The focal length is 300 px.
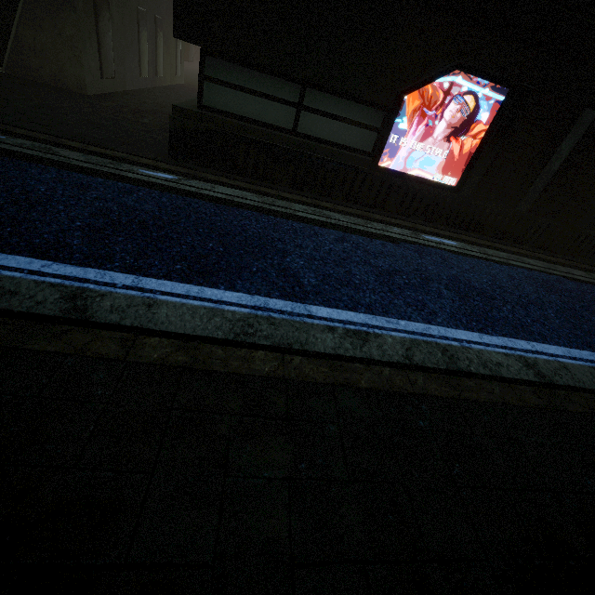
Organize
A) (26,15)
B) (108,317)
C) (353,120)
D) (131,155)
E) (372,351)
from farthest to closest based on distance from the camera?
(26,15) > (353,120) > (131,155) > (372,351) > (108,317)

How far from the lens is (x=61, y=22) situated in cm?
808

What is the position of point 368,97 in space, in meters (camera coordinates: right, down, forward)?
(1.39, -3.92, 5.82)

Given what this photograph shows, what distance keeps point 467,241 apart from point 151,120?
9.22m

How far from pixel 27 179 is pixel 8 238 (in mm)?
1658

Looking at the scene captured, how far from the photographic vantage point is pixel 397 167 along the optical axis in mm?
6648

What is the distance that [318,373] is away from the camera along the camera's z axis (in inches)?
105

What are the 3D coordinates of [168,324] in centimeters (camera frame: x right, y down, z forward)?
(-118, 25, 273)

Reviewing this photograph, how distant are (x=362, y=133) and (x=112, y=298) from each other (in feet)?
19.9

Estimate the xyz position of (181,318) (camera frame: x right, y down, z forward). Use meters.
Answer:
(-1.09, 0.20, 2.81)

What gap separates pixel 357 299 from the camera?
3.84 meters

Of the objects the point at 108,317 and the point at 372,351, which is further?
the point at 372,351

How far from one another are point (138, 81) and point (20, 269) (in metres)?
13.5

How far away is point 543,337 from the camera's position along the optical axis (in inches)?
170

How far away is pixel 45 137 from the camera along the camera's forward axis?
5500mm

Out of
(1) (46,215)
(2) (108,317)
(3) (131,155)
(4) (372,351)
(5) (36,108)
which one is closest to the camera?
(2) (108,317)

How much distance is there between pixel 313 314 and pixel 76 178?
167 inches

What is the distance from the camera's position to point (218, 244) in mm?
4066

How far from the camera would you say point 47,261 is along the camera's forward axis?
294cm

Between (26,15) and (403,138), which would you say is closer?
(403,138)

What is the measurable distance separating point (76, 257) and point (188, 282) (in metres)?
1.14

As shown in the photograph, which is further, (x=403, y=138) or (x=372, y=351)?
(x=403, y=138)

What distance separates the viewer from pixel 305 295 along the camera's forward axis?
362 cm
